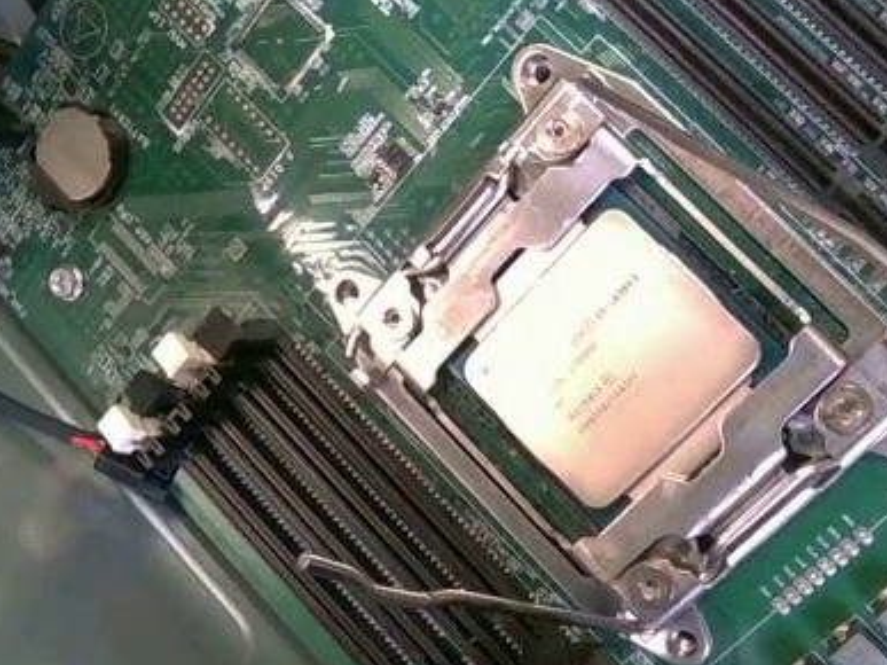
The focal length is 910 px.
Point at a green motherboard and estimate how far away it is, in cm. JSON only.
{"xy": [338, 120], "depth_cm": 17.9}
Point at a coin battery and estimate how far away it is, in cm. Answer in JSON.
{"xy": [81, 157], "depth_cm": 19.2}
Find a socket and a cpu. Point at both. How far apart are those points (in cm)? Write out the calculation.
Socket: pixel (860, 425), depth ≈ 15.2 cm
Cpu: pixel (613, 365), depth ≈ 16.1 cm
Offset in the image plane ≈ 4.2 cm
Depth offset = 16.1 - 15.2 = 0.9 cm
Straight-line distance = sqrt(offset in the image plane^2 + depth offset^2) = sqrt(4.2^2 + 0.9^2) = 4.3 cm
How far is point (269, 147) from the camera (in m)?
0.18
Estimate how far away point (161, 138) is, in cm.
19.1
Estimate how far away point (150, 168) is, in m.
0.19
